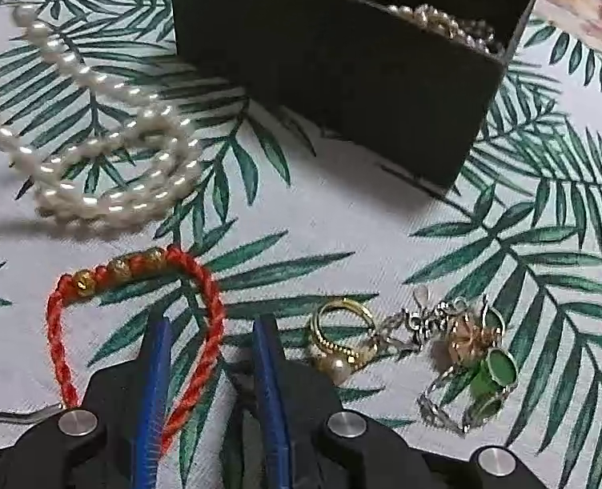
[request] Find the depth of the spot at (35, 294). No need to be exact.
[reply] 130 millimetres
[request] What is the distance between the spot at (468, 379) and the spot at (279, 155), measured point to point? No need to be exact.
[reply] 98 millimetres
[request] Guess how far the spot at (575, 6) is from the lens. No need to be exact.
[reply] 996 millimetres
